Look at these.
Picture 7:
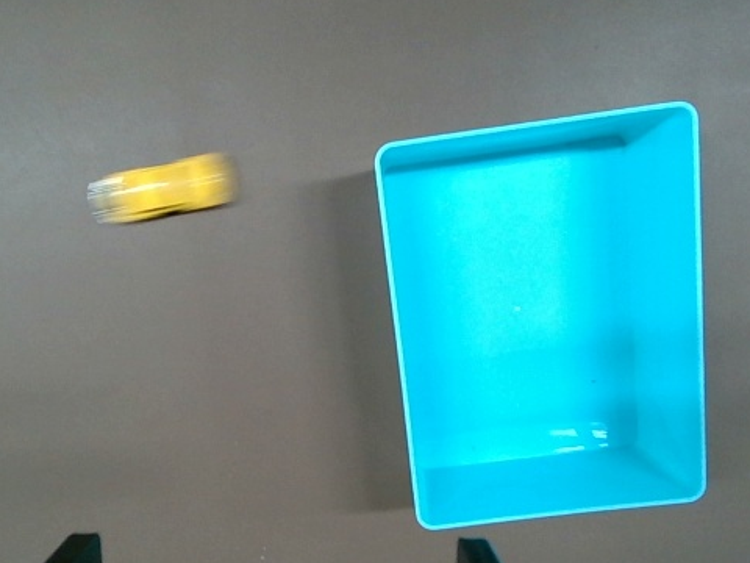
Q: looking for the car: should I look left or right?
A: left
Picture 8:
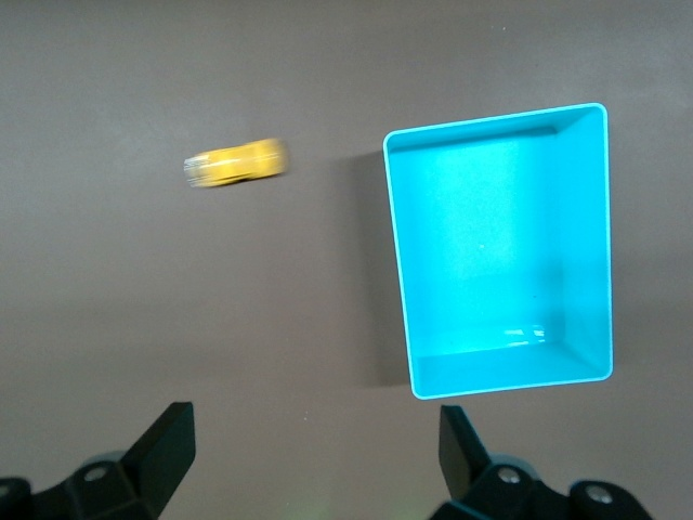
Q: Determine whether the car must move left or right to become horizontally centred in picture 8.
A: right
